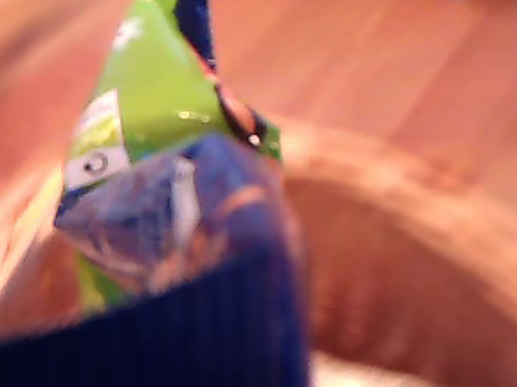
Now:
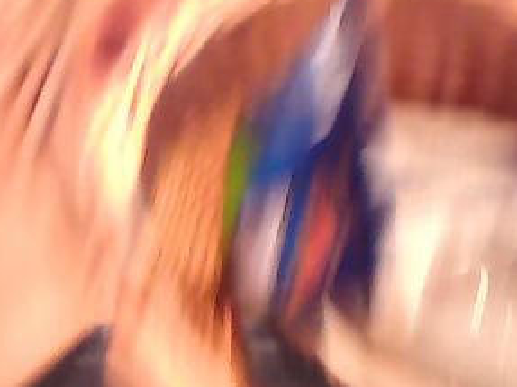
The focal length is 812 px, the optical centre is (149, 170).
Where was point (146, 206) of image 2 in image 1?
out of view
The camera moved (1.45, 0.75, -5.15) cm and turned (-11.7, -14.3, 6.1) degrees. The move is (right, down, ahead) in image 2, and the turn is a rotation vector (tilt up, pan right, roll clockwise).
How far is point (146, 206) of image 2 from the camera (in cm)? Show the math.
Same point in image 1: out of view, so can't triangulate
Estimated depth ≈ 26.7 cm
